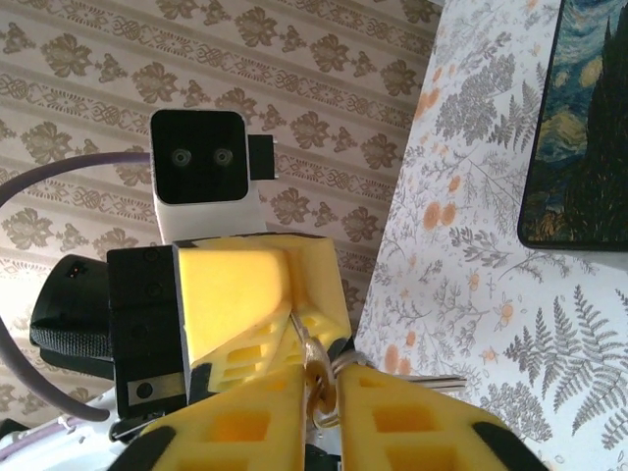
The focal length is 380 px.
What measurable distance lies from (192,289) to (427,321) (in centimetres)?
40.6

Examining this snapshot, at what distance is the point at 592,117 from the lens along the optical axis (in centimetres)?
20.0

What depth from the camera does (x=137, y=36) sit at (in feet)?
2.025

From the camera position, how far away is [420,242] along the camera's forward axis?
1.719ft

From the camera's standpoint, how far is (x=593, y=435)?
0.245 metres

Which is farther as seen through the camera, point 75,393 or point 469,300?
point 75,393

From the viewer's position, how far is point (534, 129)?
1.187 ft

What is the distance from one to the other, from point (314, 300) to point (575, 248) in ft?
0.537

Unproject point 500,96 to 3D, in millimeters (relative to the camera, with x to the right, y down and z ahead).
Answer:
(205, -154, 423)

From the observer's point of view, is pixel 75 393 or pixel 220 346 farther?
pixel 75 393

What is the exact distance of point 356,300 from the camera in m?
0.738

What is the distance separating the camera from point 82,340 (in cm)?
20.8

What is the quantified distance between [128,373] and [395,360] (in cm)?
41.9

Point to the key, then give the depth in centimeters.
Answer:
(315, 364), 8.9 centimeters

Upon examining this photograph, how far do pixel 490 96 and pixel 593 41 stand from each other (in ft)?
0.801

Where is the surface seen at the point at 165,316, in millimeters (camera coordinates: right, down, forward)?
(-62, 33, 157)

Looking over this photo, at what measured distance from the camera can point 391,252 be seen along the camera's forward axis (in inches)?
23.95

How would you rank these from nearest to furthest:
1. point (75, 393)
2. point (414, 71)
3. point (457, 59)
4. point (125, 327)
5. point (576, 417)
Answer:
1. point (125, 327)
2. point (576, 417)
3. point (457, 59)
4. point (75, 393)
5. point (414, 71)
